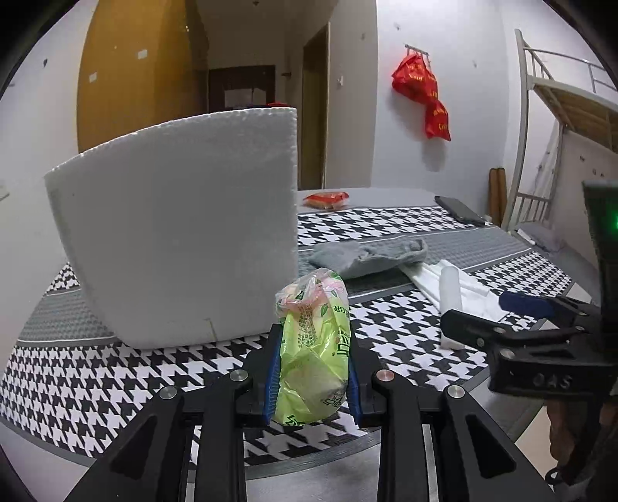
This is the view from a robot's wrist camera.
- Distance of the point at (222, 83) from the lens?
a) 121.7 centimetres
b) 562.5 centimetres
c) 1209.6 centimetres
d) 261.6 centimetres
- d) 261.6 centimetres
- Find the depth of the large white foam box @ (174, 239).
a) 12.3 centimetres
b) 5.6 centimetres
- a) 12.3 centimetres
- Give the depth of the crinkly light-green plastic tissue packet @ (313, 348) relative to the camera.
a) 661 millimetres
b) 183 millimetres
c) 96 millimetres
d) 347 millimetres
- c) 96 millimetres
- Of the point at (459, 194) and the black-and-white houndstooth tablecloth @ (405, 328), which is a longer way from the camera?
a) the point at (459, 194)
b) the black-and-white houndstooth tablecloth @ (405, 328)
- a) the point at (459, 194)
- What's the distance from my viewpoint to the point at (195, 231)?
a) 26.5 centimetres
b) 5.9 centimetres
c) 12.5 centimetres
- c) 12.5 centimetres
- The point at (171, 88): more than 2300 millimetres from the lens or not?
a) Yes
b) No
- b) No
